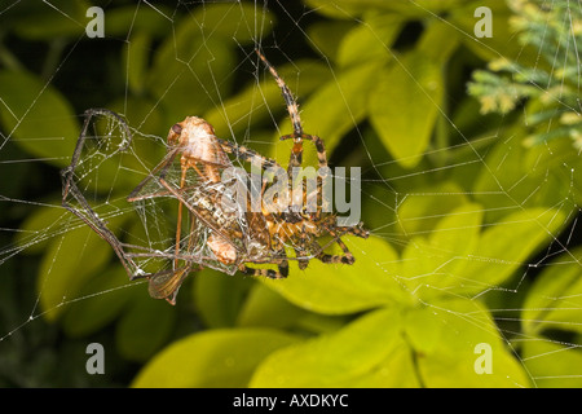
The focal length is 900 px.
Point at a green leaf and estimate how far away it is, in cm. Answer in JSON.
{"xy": [212, 359], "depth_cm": 12.7}
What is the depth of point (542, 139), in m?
0.116
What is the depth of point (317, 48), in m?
0.135
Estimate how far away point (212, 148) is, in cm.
9.8
